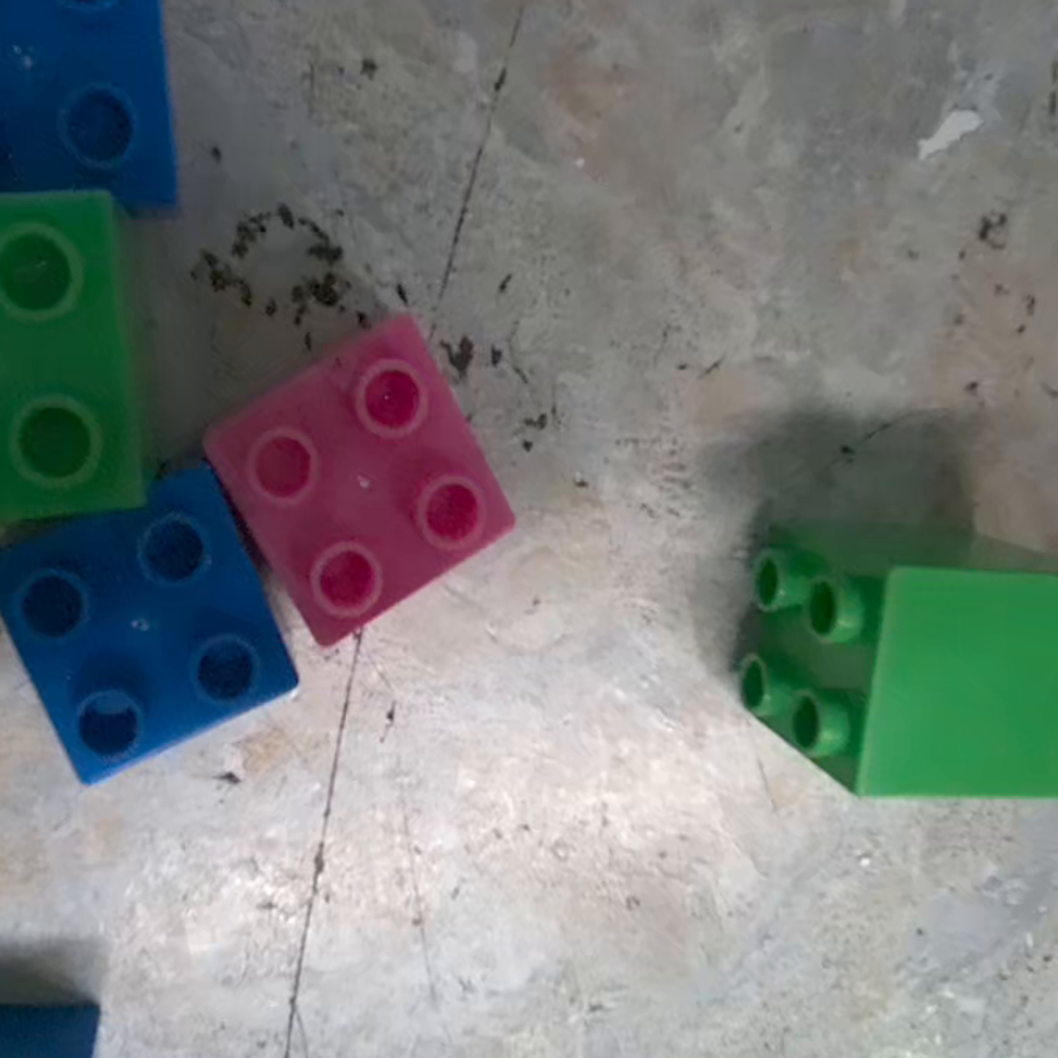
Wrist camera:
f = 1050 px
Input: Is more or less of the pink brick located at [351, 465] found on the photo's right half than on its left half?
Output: less
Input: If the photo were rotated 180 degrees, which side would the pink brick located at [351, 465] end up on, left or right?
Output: right
